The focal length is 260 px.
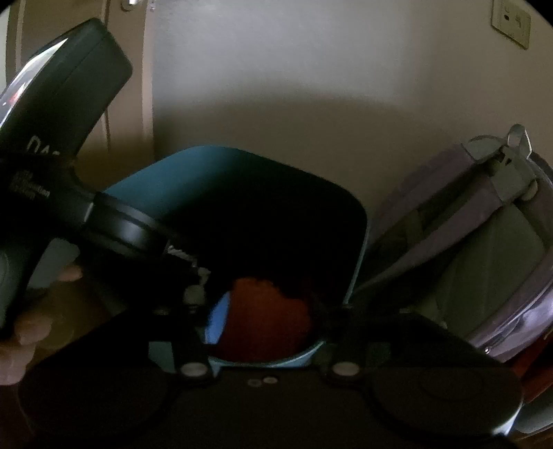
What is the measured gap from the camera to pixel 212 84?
47.0 cm

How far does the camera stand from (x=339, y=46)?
0.342 meters

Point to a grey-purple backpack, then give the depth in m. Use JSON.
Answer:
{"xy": [476, 249], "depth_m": 0.201}

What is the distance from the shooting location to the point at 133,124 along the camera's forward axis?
48.7cm

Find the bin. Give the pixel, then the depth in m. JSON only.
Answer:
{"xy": [166, 193], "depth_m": 0.272}

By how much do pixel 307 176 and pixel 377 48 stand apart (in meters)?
0.287

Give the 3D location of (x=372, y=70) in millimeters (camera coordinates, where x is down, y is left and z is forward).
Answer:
(-280, -164, 345)

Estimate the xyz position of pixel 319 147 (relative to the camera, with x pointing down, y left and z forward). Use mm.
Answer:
(-169, -84, 470)

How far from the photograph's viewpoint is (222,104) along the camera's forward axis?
1.615ft

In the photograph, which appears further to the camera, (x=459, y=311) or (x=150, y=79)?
(x=150, y=79)

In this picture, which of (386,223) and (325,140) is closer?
(386,223)

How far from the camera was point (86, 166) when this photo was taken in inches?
23.03

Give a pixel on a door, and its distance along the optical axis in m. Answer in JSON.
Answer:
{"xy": [128, 109], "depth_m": 0.463}

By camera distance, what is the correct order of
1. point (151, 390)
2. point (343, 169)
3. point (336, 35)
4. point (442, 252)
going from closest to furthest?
point (151, 390)
point (442, 252)
point (336, 35)
point (343, 169)

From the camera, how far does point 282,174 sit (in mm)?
287

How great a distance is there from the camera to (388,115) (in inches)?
14.96

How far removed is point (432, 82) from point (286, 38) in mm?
270

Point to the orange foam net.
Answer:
(270, 311)

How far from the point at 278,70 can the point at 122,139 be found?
0.406m

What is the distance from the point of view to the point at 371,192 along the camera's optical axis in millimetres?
477

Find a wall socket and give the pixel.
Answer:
[511, 22]

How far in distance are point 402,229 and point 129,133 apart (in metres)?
0.611
